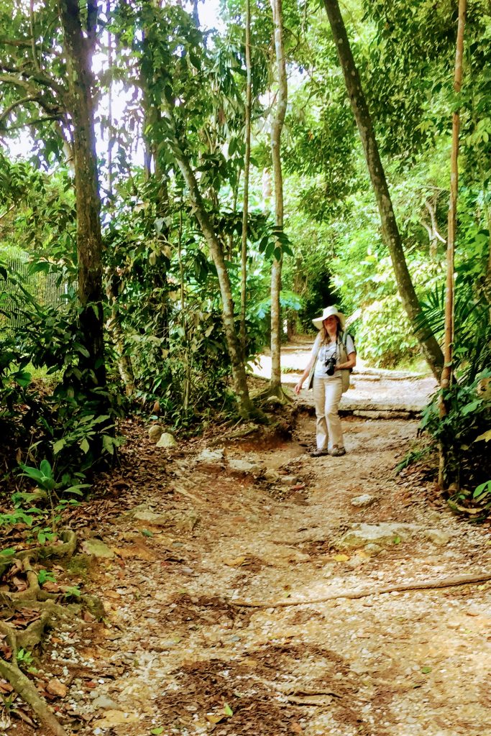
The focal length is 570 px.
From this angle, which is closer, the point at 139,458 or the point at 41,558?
the point at 41,558

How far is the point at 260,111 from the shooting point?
794cm

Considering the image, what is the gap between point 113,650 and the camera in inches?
113

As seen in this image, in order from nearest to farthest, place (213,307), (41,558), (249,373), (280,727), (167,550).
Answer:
1. (280,727)
2. (41,558)
3. (167,550)
4. (213,307)
5. (249,373)

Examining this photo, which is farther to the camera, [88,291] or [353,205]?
[353,205]

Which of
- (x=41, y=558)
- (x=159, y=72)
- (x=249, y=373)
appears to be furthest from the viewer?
(x=249, y=373)

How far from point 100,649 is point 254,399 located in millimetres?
5414

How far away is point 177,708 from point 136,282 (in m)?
5.96

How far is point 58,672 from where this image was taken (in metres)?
2.56

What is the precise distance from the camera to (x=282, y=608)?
3391 millimetres

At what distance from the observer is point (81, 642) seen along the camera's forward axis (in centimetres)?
283

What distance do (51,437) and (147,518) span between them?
102cm

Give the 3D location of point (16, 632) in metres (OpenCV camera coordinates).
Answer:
(-1.03, 1.19, 2.57)

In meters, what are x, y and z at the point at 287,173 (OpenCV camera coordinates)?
(0.82, -3.81, 11.23)

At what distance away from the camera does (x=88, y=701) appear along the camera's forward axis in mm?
2441

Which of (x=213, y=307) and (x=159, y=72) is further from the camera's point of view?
(x=213, y=307)

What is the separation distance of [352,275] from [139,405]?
9.84m

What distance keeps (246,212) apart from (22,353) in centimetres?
364

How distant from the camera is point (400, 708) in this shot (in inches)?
91.1

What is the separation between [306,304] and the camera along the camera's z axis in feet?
83.4

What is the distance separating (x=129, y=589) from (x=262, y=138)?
1069cm

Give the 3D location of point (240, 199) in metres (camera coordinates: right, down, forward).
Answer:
(-0.09, -3.10, 10.53)

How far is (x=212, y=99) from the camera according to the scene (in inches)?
277
